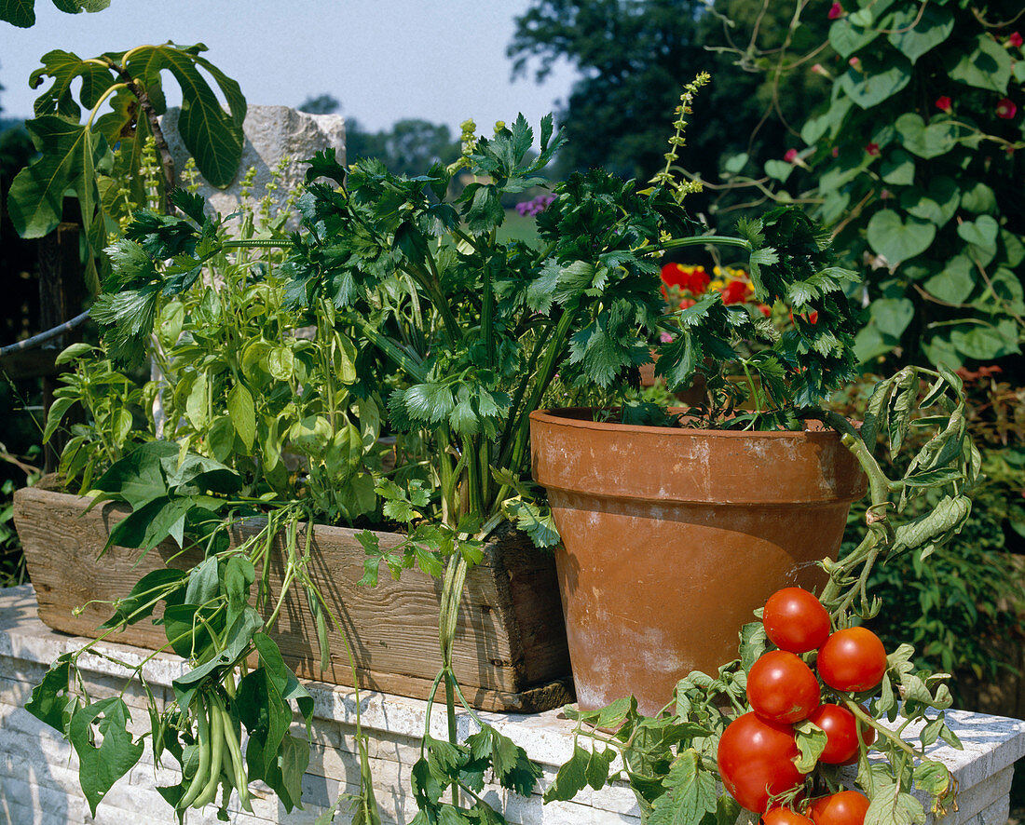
### Which of the stone block or the terracotta pot is the shorter distance from the camera?
terracotta pot

### I need the width of the green bean pod located at 213,759. In mm, please. A rough figure will do.
9

### Would you mind estimating how wide the terracotta pot is in mm? A rough figure will do.
269

### What would you say the width of the stone block is in mm? A rough figure will do.
232

### Tell me how wide the red tomato located at 758,761 is. In mm, please. A rough figure will do.
75

